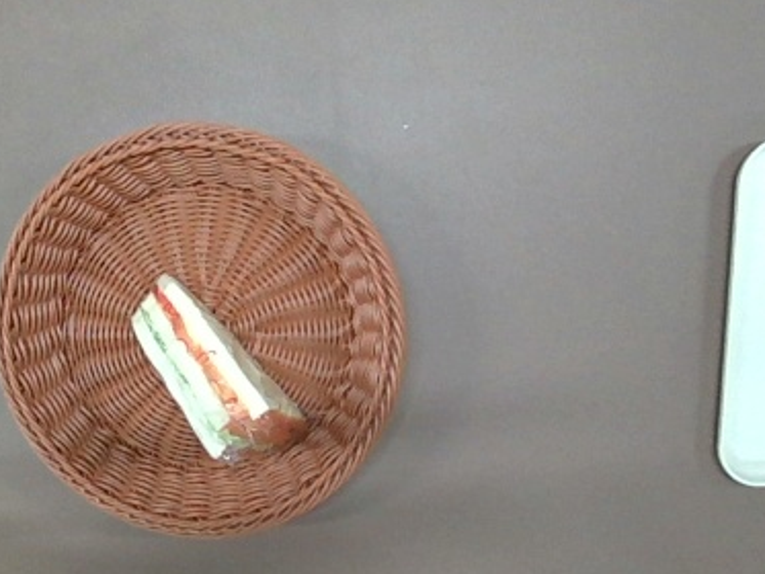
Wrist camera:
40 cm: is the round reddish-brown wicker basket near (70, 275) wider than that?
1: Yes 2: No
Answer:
2: No
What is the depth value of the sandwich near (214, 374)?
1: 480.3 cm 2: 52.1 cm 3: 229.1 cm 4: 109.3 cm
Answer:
2: 52.1 cm
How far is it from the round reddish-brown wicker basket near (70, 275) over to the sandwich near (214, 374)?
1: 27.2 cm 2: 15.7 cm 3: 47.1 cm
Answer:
2: 15.7 cm
